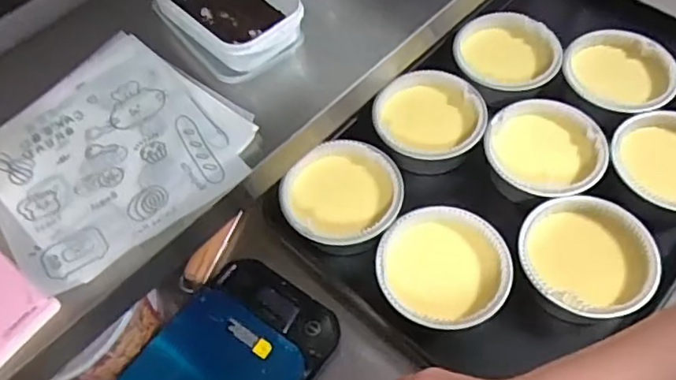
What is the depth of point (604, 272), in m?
0.60
